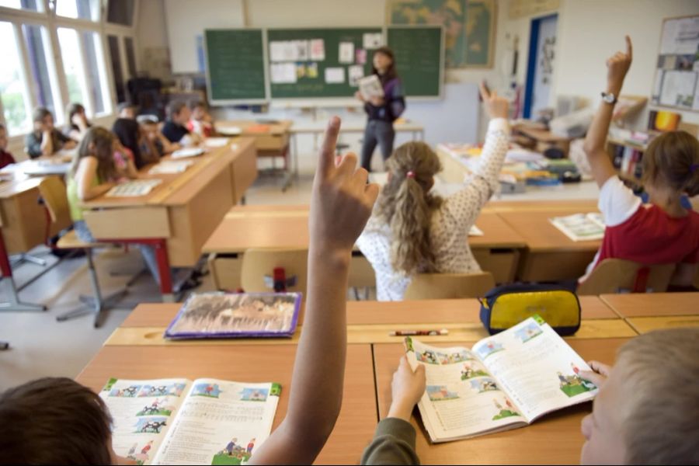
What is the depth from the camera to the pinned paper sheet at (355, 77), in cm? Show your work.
Edge pixels: (356, 65), (356, 86)
Real size parallel to the image plane ≈ 28.2 cm
Apparent size = 86 - 65 = 21 px
Focal length ≈ 480 px
Distance = focal length * real size / apparent size = 480 * 28.2 / 21 = 644.6 cm
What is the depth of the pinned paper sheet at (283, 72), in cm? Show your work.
Edge pixels: (270, 73), (296, 73)
Real size parallel to the image plane ≈ 34.4 cm
Apparent size = 296 - 270 = 26 px
Distance = focal length * real size / apparent size = 480 * 34.4 / 26 = 635.1 cm
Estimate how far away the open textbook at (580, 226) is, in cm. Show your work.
Edge pixels: (550, 222), (602, 219)
Real size parallel to the image plane ≈ 22.2 cm
Apparent size = sqrt((602 - 550)^2 + (222 - 219)^2) = 52 px
Distance = focal length * real size / apparent size = 480 * 22.2 / 52 = 204.9 cm
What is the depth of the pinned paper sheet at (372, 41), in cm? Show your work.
Edge pixels: (362, 41), (383, 41)
Real size parallel to the image plane ≈ 25.8 cm
Apparent size = 383 - 362 = 21 px
Distance = focal length * real size / apparent size = 480 * 25.8 / 21 = 589.7 cm
